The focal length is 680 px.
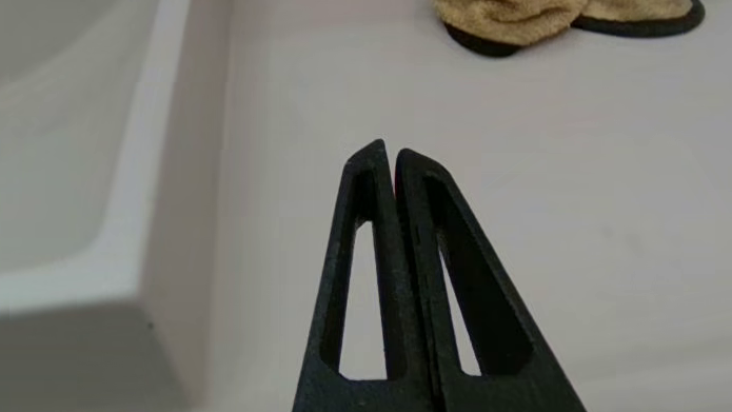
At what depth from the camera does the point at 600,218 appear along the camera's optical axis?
0.268 m

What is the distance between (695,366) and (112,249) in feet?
0.619

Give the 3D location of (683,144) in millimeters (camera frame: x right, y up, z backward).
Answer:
(136, 26, -292)

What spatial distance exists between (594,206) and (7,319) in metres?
0.214

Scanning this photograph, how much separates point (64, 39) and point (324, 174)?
10.14 inches

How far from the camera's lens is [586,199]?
10.80 inches

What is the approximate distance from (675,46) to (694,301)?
160 mm

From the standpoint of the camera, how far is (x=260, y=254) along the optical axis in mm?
271

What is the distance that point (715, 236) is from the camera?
25.6 centimetres

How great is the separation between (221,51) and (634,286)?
0.748 feet

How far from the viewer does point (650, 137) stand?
0.297 meters

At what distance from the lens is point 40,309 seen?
0.654 ft

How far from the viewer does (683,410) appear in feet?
0.705

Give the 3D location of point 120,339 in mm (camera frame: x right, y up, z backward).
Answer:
(-76, -41, -208)

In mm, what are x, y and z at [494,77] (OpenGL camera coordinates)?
(63, 63, -335)

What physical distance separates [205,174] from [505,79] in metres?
0.153

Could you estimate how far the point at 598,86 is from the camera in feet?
1.065

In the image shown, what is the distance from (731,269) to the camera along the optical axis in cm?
24.6
